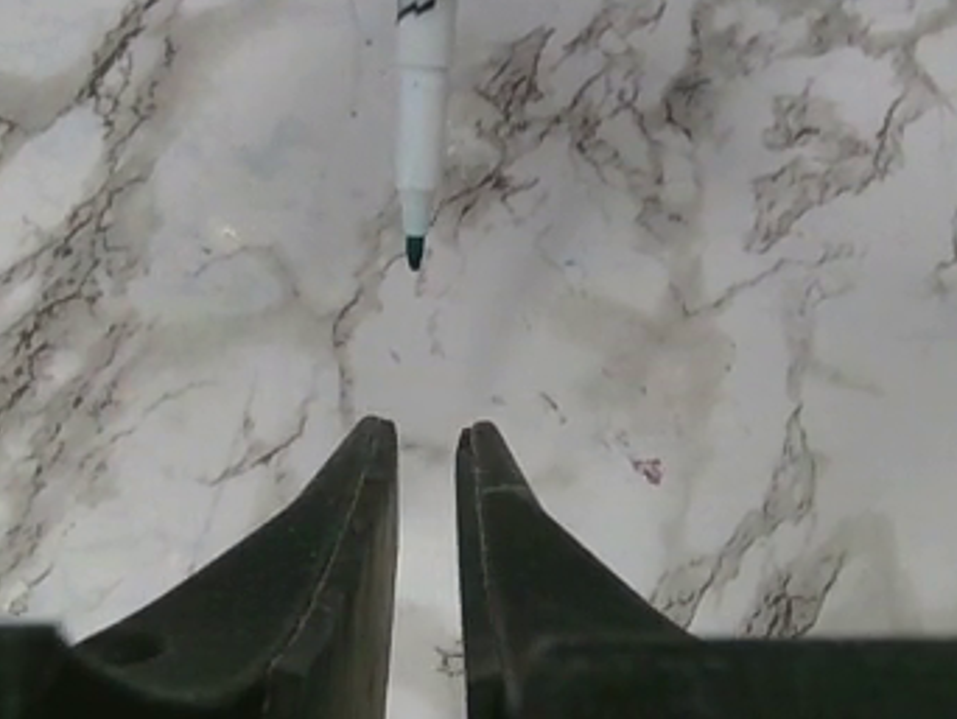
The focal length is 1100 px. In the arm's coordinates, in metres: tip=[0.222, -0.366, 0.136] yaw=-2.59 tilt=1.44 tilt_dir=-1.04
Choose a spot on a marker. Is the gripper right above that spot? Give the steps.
Marker: pixel (426, 4)
Spot straight below the gripper: (379, 677)
Gap right in the picture ~ -0.003 m
Gap up in the picture ~ 0.073 m
Picture right, in the arm's axes = (cos(yaw), sin(yaw)) = (cos(-2.59), sin(-2.59)) = (-0.852, -0.524)
Picture up, in the arm's axes = (-sin(yaw), cos(yaw)) = (0.524, -0.852)
Move = gap right * picture right + gap up * picture up = -0.003 * (-0.852, -0.524) + 0.073 * (0.524, -0.852) = (0.041, -0.061) m
Goal = tip + move = (0.222, -0.366) + (0.041, -0.061) = (0.263, -0.427) m
Distance to move = sqrt(0.041**2 + (-0.061)**2) = 0.073 m
Lined up (within 0.02 m)? 0.073 >= 0.02, so no
